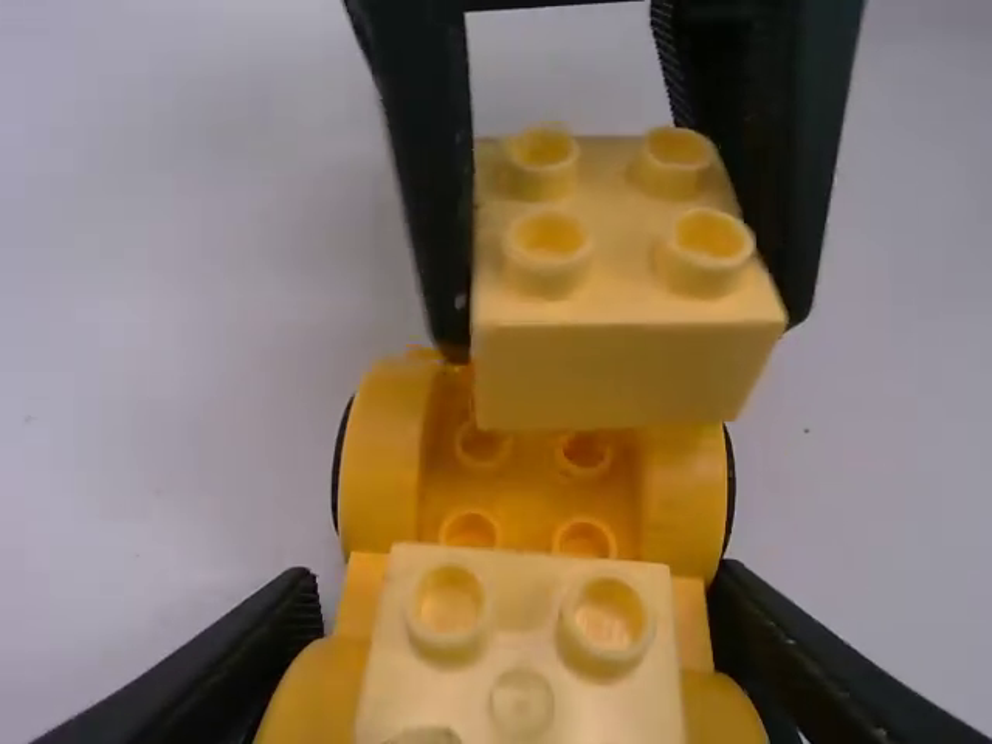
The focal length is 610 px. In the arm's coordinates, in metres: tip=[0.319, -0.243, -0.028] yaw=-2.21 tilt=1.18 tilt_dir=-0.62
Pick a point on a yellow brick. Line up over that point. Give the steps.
Yellow brick: pixel (520, 682)
Spot straight below the gripper: (512, 597)
Offset right in the image ≈ 0.002 m
Offset up in the image ≈ -0.020 m
Image right, in the arm's axes = (cos(yaw), sin(yaw)) = (cos(-2.21), sin(-2.21)) = (-0.597, -0.803)
Image up, in the arm's axes = (-sin(yaw), cos(yaw)) = (0.803, -0.597)
Move = offset right × image right + offset up × image up = 0.002 × (-0.597, -0.803) + (-0.020) × (0.803, -0.597) = (-0.017, 0.010) m
New position = tip + move = (0.319, -0.243) + (-0.017, 0.010) = (0.302, -0.233) m
Distance to move = √((-0.017)² + 0.010²) = 0.01972 m
Lined up already (within 0.02 m)? 0.01972 < 0.02, so yes
